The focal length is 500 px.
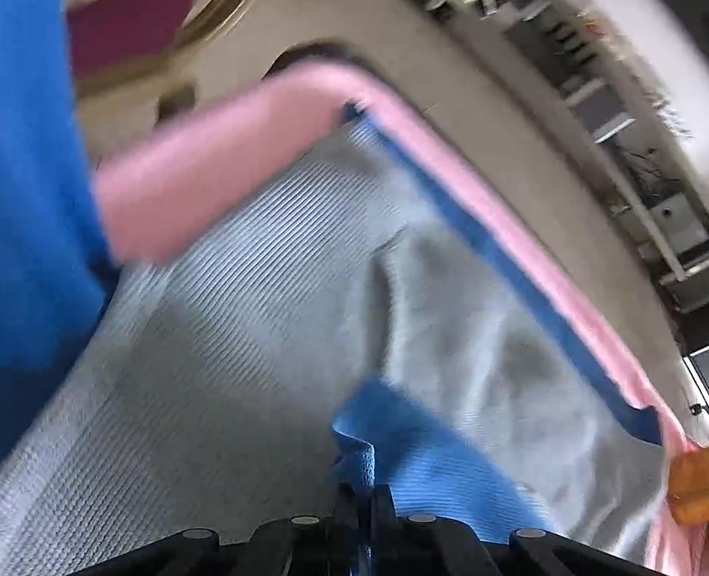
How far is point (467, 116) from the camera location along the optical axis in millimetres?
1592

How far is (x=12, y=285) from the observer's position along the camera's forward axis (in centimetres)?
14.2

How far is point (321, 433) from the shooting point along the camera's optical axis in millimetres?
220

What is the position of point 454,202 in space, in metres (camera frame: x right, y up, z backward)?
(0.081, 0.072, -0.404)

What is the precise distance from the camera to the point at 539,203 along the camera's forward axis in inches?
63.89

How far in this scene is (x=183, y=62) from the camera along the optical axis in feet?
0.991

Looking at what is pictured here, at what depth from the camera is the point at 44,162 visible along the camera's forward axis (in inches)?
5.79

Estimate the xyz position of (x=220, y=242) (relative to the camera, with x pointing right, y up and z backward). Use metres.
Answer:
(-0.064, 0.023, -0.236)

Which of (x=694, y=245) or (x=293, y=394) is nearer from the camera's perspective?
(x=293, y=394)

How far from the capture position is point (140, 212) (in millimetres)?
222

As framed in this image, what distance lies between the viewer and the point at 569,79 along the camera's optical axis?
1883 millimetres

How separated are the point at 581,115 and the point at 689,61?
23.61 inches

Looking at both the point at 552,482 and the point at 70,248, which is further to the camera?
the point at 552,482

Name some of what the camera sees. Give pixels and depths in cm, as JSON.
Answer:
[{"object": "pink cloth", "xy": [206, 160], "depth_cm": 26.3}, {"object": "grey ribbed garment", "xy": [260, 335], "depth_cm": 22.8}]

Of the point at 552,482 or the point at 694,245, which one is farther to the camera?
the point at 694,245

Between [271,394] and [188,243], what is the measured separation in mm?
81

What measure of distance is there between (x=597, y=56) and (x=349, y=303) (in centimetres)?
209.5

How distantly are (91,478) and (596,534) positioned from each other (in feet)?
1.173
